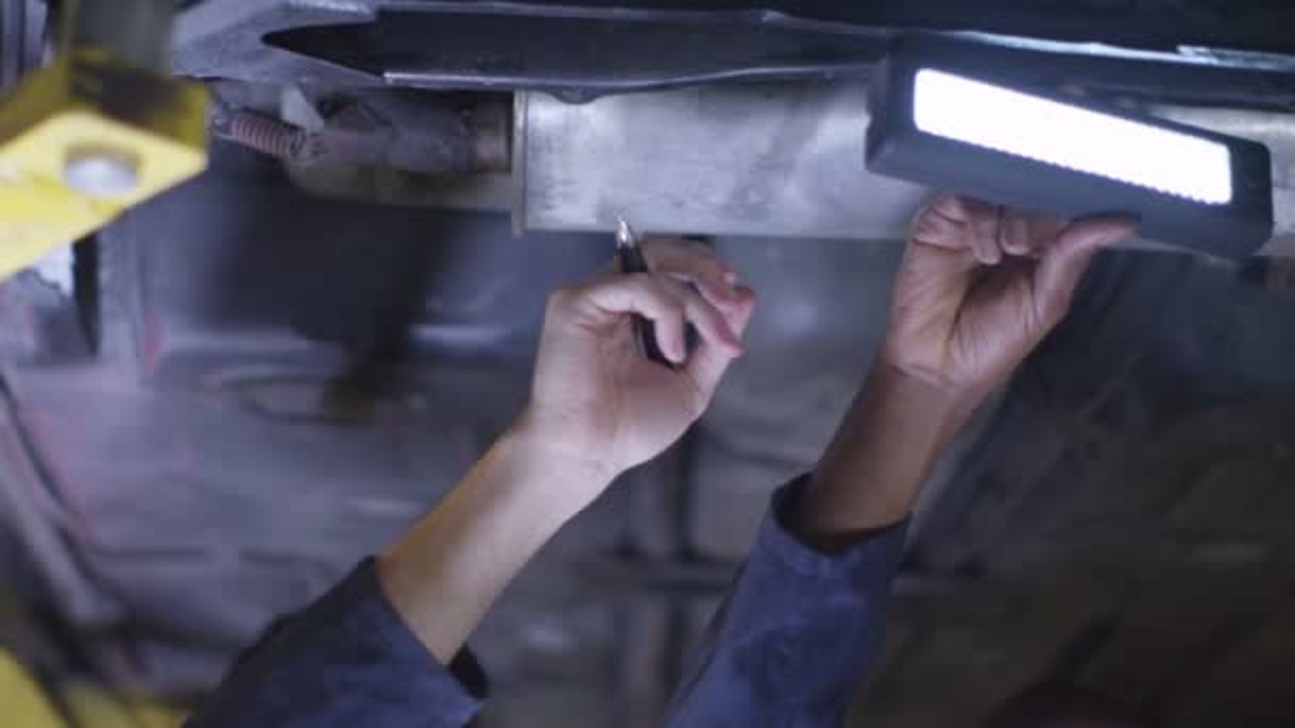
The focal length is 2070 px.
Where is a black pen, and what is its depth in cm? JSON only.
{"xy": [629, 267], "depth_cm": 114.0}
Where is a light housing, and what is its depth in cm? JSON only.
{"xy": [1068, 158], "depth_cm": 99.9}
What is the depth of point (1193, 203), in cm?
101.4
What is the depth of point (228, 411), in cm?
136.9
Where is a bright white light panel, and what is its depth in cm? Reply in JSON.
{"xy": [1072, 137], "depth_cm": 100.1}
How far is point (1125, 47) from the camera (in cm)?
101.5
